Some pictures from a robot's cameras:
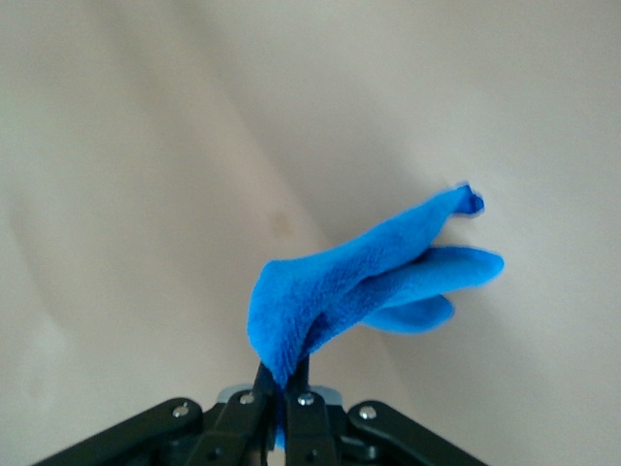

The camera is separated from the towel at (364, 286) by 17.2 cm.
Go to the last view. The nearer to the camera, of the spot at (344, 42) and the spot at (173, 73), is the spot at (344, 42).
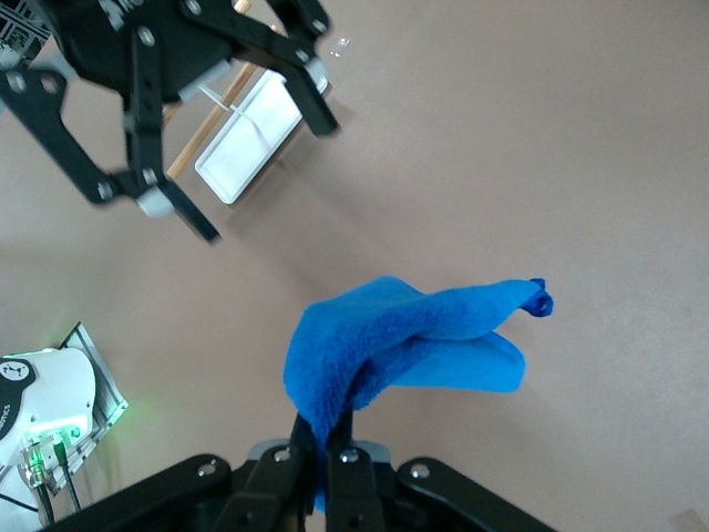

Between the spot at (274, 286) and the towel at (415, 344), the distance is 47.2 cm.
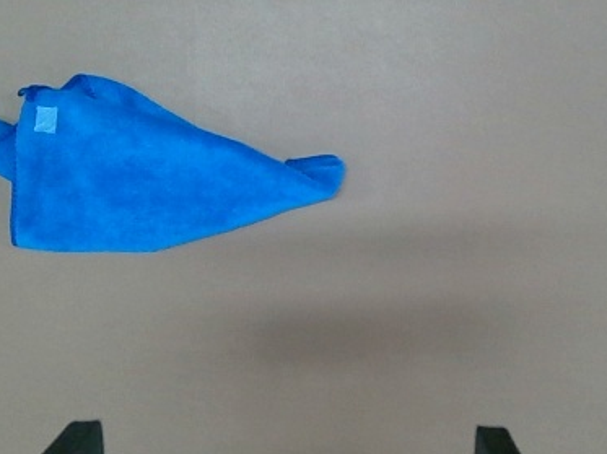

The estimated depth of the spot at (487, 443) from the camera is 13.7 cm.
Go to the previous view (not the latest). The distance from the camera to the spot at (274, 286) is 60.6 cm.
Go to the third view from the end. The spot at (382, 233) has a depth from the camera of 19.7 cm.
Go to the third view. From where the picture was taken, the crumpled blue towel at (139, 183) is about 54.1 cm away.
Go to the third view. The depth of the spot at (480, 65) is 52.3 cm.
